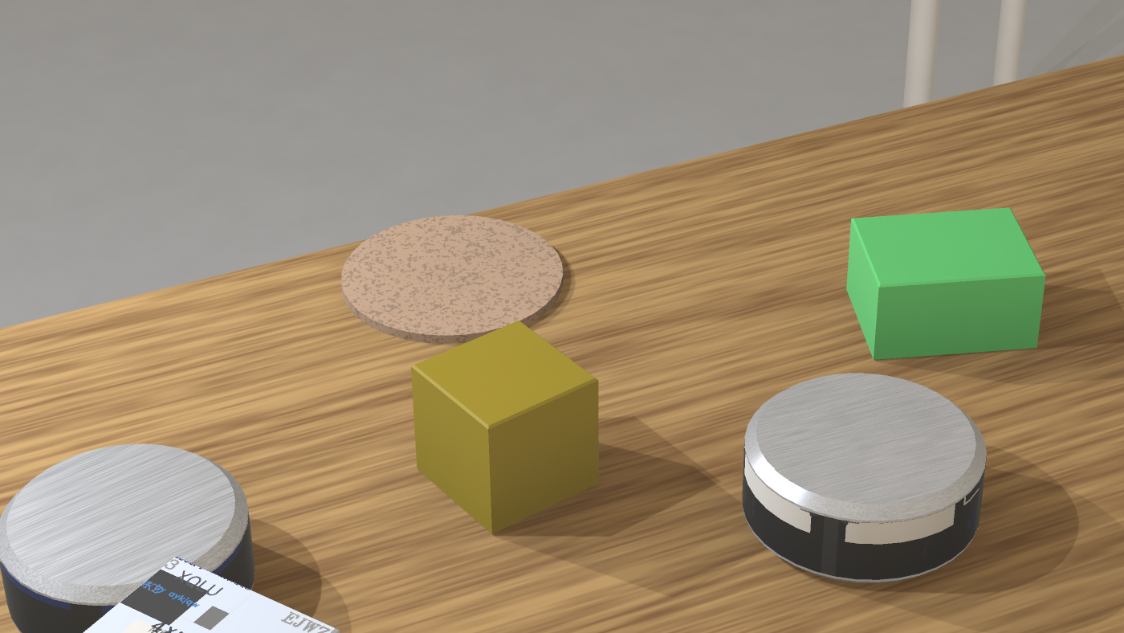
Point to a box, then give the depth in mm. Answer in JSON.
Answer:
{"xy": [944, 283], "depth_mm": 905}

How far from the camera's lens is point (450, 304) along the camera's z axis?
0.952 meters

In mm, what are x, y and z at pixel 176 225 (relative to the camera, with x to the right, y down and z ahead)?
(-417, -99, 2523)

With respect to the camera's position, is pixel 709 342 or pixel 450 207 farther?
pixel 450 207

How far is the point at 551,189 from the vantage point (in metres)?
2.575

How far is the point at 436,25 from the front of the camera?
2912 millimetres

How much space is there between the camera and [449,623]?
79.6 centimetres

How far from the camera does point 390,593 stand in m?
0.809

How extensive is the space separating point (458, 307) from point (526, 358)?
0.114 metres

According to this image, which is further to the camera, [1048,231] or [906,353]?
[1048,231]

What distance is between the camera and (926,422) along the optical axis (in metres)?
0.829

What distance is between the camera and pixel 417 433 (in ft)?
2.807

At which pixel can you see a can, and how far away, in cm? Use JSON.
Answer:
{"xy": [117, 532], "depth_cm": 78.4}

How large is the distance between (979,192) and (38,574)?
1.519 ft

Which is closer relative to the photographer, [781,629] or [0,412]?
[781,629]

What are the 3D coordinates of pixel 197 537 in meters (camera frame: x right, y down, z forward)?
(-0.122, 0.074, 0.781)

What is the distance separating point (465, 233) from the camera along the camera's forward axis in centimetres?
99.8

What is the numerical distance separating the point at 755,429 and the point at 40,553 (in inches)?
9.86

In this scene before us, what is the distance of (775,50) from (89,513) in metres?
2.132
